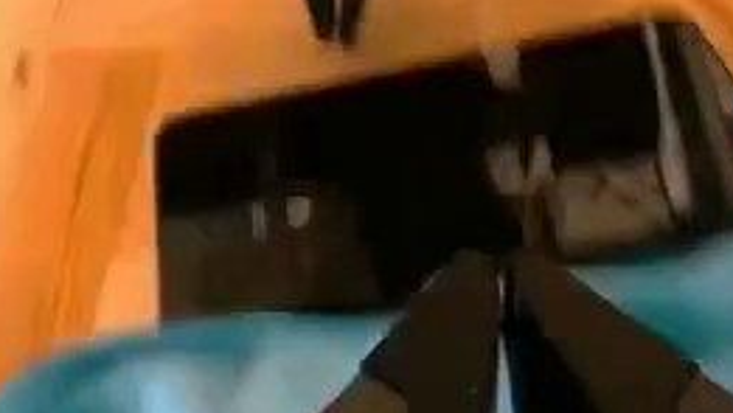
Which is nearest the camera out of the surface at x=661, y=12 and the surface at x=124, y=349? The surface at x=124, y=349
What's farther from the viewpoint: the surface at x=358, y=169 or the surface at x=57, y=386? The surface at x=358, y=169
Estimate how far from the lens the black phone @ x=467, y=167 is. A rough figure will do. Approximately 230 mm
Any idea how far the surface at x=358, y=169 is from the black phone @ x=467, y=167? A rough figure will do. Approximately 28 mm
Tell me how far it is between the surface at x=380, y=217 and the surface at x=57, y=386. A rough figure will do. Approximately 82 mm
